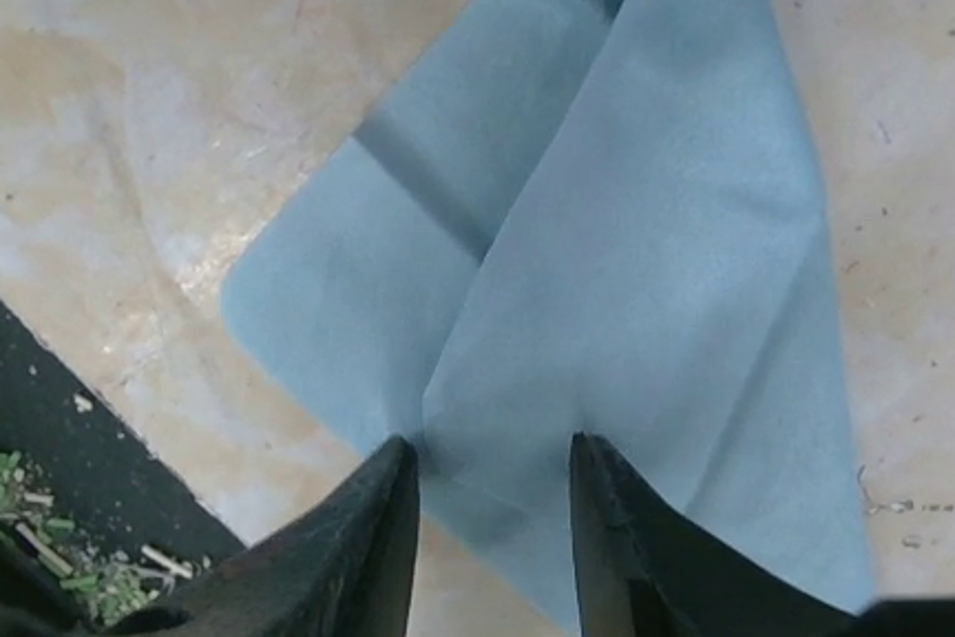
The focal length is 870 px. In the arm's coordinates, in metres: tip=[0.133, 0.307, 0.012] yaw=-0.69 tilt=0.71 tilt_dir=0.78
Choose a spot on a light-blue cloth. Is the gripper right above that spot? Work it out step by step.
Light-blue cloth: pixel (567, 237)
Spot straight below the gripper: (497, 448)
Offset right in the picture ~ 0.011 m
Offset up in the picture ~ 0.037 m
Picture right, in the arm's axes = (cos(yaw), sin(yaw)) = (cos(-0.69), sin(-0.69)) = (0.771, -0.637)
Picture up, in the arm's axes = (-sin(yaw), cos(yaw)) = (0.637, 0.771)
Move = offset right * picture right + offset up * picture up = 0.011 * (0.771, -0.637) + 0.037 * (0.637, 0.771) = (0.032, 0.022) m
Target = tip + move = (0.133, 0.307) + (0.032, 0.022) = (0.165, 0.329) m
Length of the move = sqrt(0.032**2 + 0.022**2) = 0.039 m
Lined up (within 0.02 m)? 0.039 >= 0.02, so no
